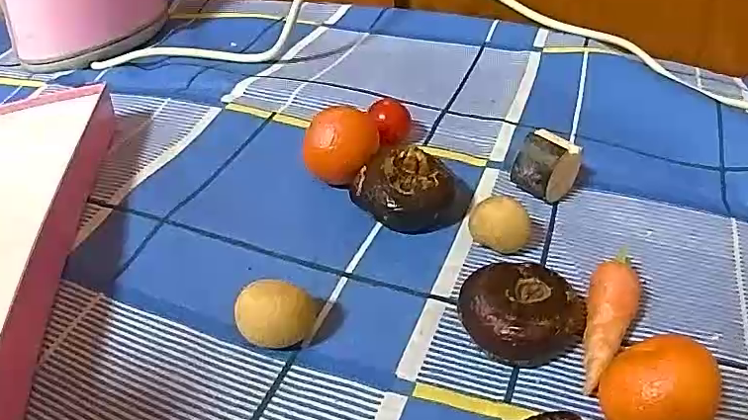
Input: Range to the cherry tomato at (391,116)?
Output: 12.5 in
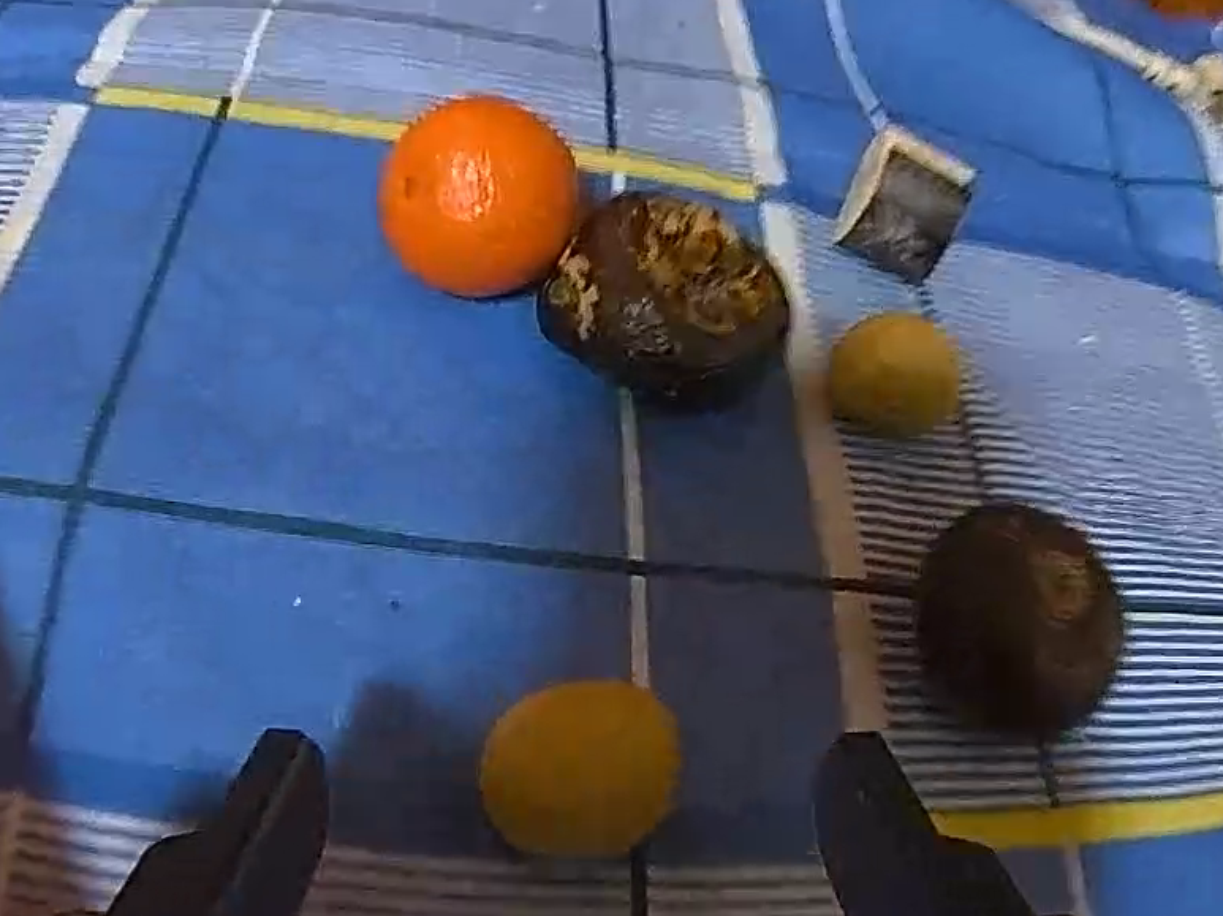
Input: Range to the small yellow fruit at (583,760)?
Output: 4.9 in
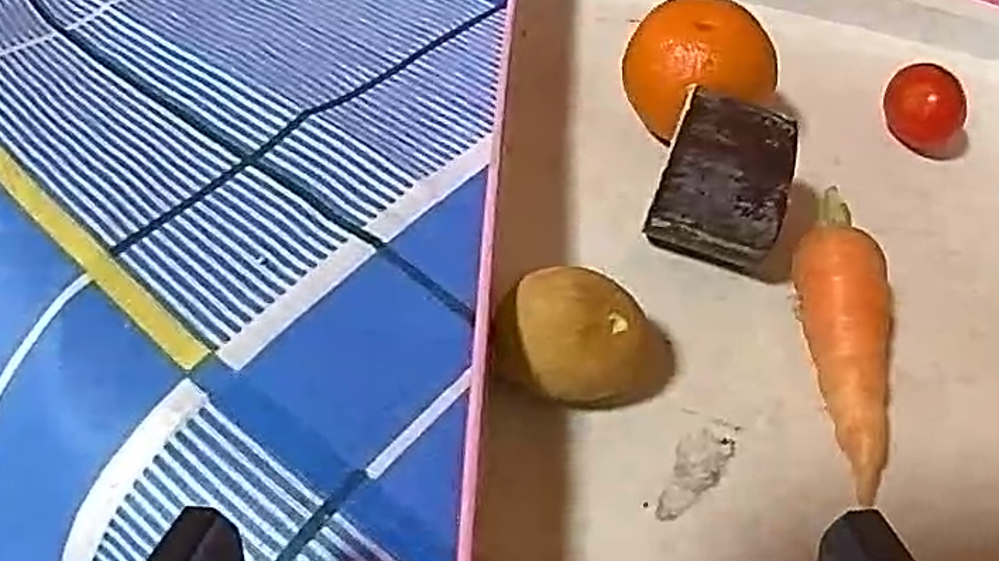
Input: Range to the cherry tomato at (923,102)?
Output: 8.9 in
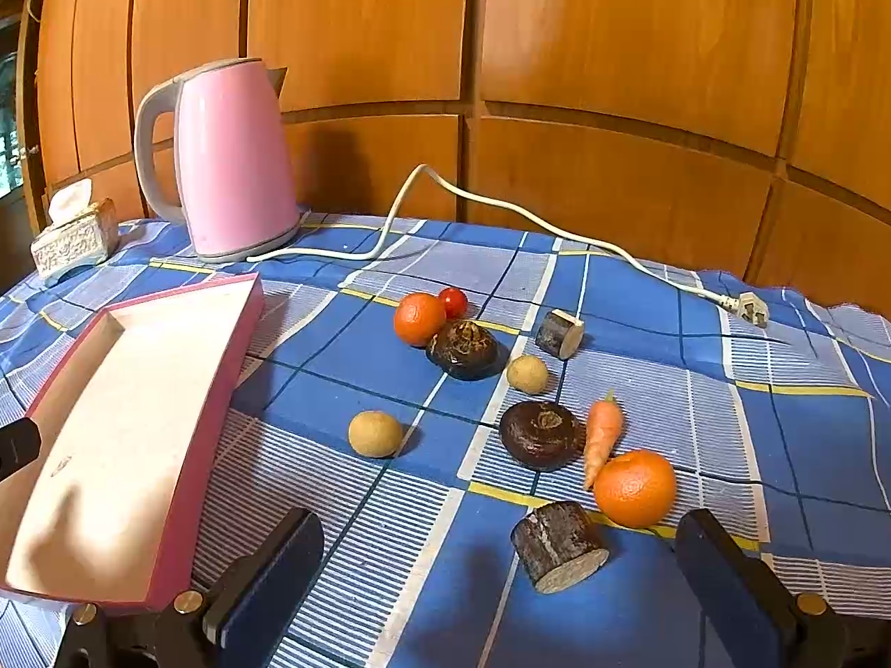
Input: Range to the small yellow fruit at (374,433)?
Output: 8.5 in
